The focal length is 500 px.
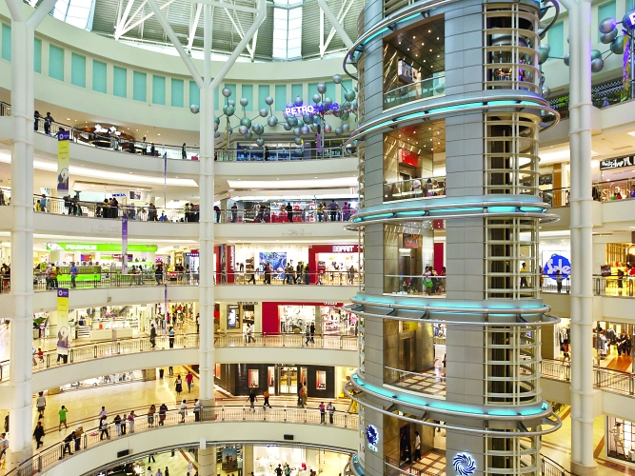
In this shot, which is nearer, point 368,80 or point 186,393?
point 368,80

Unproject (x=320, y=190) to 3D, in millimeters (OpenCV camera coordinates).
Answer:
(227, -3344, 35200)

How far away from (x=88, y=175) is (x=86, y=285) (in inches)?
252

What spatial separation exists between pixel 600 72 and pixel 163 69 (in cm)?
2413

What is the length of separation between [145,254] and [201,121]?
15.5 meters

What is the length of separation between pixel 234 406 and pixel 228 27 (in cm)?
2595

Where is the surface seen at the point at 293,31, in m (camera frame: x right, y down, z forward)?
(-1.72, -15.12, 36.45)

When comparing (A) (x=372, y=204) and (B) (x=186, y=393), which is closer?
(A) (x=372, y=204)

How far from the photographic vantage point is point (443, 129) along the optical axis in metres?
16.4

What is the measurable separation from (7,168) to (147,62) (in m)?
9.91

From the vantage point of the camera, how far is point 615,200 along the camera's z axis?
57.9 ft

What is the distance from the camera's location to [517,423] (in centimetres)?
1325

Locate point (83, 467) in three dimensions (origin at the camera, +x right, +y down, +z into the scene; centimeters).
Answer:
(-1006, 990, 2172)

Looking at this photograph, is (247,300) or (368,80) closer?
(368,80)

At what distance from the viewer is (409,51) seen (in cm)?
1716

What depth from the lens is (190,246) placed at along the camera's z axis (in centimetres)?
3930

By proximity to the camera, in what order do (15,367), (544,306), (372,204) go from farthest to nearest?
(15,367) > (372,204) > (544,306)

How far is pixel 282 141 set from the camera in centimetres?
3382

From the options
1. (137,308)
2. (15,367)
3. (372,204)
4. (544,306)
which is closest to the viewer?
(544,306)

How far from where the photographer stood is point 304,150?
29512mm

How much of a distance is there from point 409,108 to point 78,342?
25894 mm

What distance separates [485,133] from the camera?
1366 cm

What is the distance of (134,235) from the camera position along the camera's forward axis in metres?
26.6
